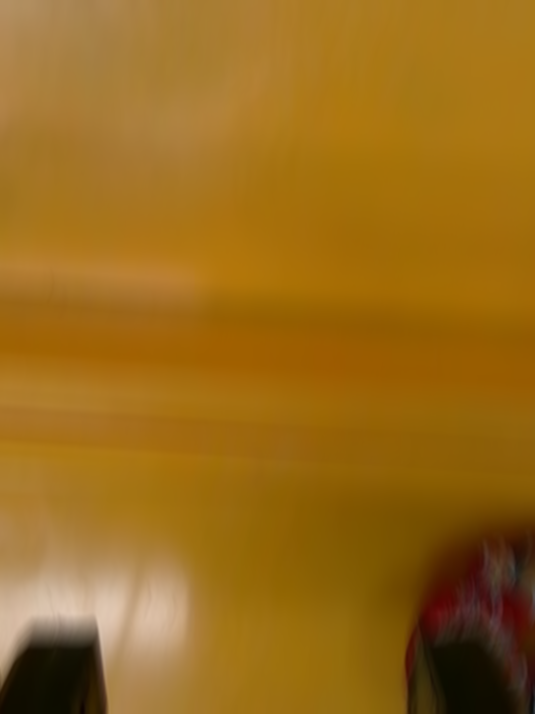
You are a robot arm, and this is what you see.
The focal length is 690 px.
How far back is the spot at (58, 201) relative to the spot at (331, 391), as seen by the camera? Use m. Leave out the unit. 0.045
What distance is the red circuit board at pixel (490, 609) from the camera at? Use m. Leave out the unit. 0.260
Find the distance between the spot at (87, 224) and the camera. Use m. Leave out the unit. 0.224
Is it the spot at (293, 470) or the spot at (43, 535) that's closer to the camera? spot at (293, 470)
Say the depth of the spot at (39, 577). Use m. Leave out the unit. 0.264
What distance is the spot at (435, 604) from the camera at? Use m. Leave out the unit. 0.254
